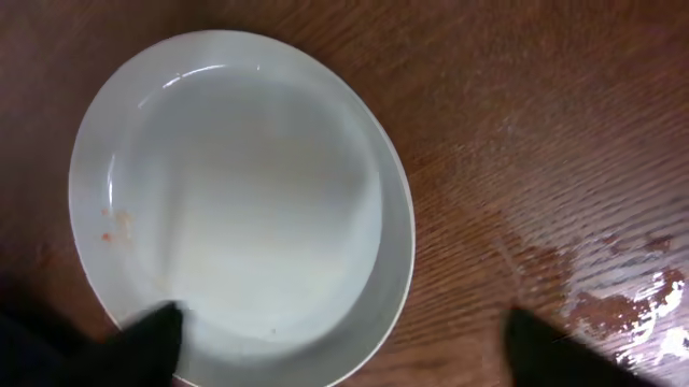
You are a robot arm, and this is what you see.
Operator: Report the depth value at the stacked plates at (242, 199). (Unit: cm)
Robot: 19
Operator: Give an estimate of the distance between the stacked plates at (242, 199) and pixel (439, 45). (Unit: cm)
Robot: 13
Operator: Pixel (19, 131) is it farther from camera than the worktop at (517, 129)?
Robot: yes
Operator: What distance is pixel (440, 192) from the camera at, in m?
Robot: 0.17
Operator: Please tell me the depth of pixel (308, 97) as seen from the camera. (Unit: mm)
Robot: 170
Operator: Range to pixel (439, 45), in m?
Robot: 0.16
